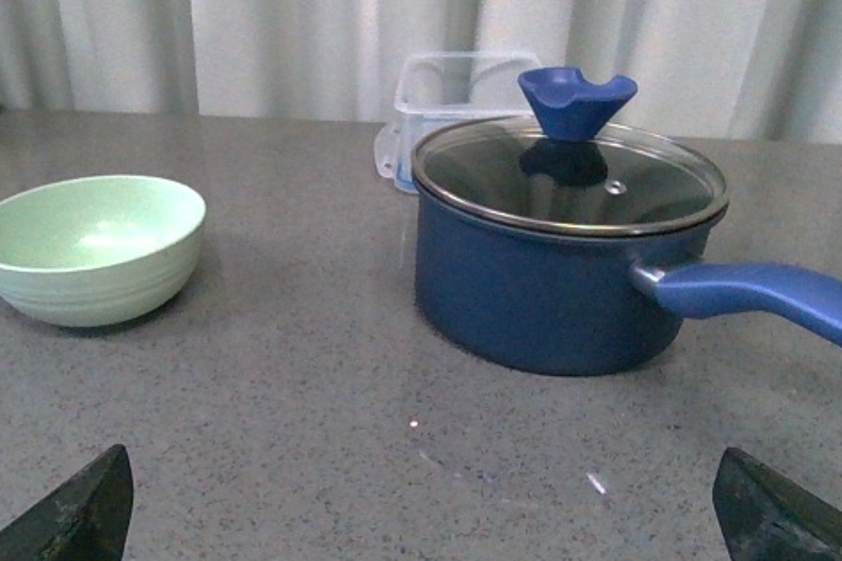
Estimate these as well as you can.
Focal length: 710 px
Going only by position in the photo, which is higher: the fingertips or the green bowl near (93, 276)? In the photo, the green bowl near (93, 276) appears higher than the fingertips.
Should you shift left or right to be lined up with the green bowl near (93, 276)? Going by the photo, left.
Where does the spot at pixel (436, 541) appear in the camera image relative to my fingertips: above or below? In the camera image, the spot at pixel (436, 541) is below the fingertips.
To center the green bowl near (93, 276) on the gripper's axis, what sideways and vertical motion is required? Go 0.144 m to the left and 0.100 m down.
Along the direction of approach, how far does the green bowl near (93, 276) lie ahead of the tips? The green bowl near (93, 276) is 0.250 m ahead.
